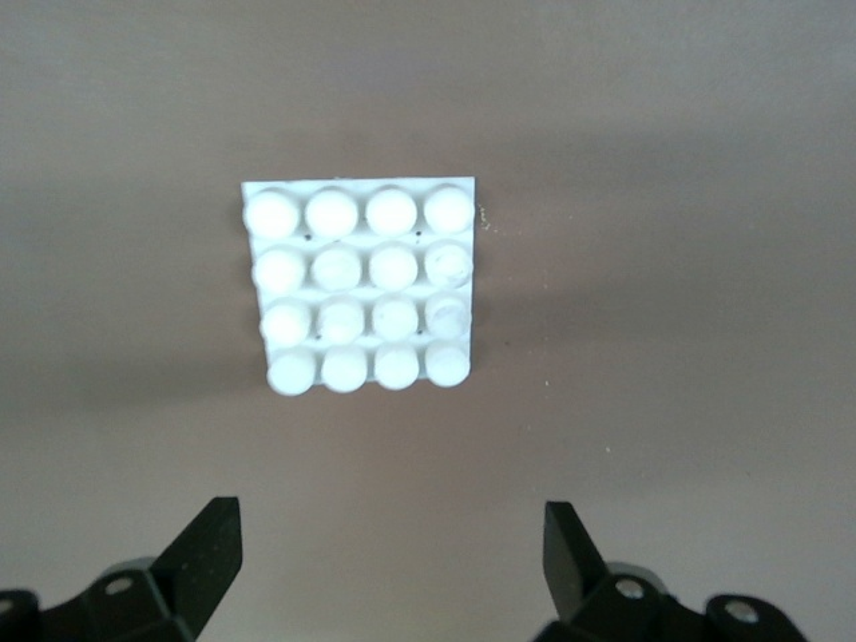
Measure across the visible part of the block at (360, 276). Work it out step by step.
True size ≈ 12.2 cm
Edges: (358, 179), (364, 384)
Size in pixels = √((364 − 358)² + (384 − 179)²) = 205 px
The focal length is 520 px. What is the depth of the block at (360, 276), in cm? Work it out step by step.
Distance = focal length × true size / size in pixels = 520 × 12.2 / 205 = 30.9 cm
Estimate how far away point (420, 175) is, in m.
0.295
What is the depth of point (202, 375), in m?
0.328
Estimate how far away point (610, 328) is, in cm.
34.4
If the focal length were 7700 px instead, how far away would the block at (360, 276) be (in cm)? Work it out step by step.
Distance = focal length × true size / size in pixels = 7700 × 12.2 / 205 = 458.2 cm
